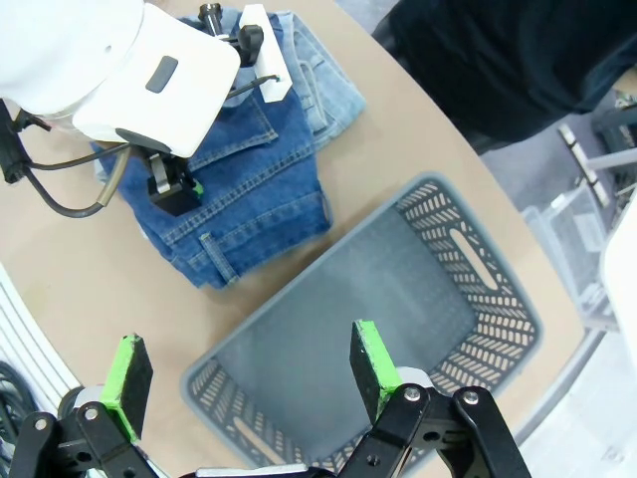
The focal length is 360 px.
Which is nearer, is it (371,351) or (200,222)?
(371,351)

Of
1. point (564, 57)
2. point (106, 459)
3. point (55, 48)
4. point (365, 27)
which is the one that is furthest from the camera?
point (365, 27)

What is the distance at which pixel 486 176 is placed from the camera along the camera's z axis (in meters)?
0.453

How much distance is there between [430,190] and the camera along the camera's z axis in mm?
335

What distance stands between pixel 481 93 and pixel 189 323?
52.0 centimetres

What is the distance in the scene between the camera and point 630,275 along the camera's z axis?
19.88 inches

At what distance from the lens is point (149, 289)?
1.286 feet

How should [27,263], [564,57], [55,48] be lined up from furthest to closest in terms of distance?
[27,263]
[564,57]
[55,48]

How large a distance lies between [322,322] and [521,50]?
0.430 meters

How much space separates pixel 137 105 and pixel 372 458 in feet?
0.577

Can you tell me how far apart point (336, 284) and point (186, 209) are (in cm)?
19.7

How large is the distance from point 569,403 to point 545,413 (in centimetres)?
12.9

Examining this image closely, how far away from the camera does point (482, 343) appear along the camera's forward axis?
39.4 cm

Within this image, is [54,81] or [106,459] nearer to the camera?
[106,459]

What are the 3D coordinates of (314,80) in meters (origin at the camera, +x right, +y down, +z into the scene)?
(-0.005, -0.199, 0.403)

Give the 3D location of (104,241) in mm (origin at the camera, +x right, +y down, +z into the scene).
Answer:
(-259, -6, 386)

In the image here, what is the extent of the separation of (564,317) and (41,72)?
2.121 ft

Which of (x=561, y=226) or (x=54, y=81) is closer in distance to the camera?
(x=54, y=81)

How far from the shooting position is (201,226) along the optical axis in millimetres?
349

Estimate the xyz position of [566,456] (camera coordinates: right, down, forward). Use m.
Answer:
(1.041, 0.878, 1.064)

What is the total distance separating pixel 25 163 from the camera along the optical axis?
177 mm

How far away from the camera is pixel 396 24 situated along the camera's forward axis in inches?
21.05

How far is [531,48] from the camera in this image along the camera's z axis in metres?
0.357
